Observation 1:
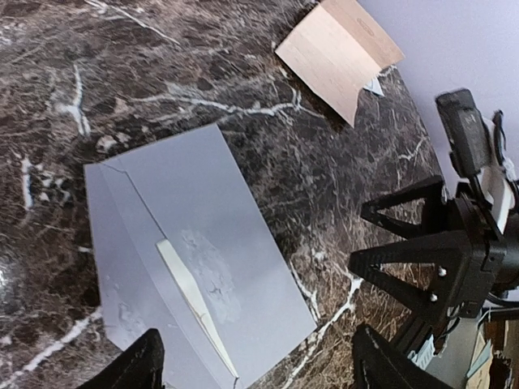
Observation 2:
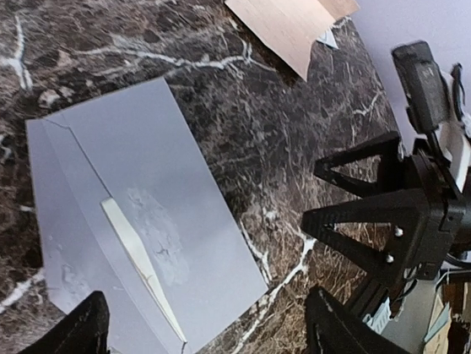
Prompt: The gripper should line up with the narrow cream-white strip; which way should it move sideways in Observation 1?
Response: left

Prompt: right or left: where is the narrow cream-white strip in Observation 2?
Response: left

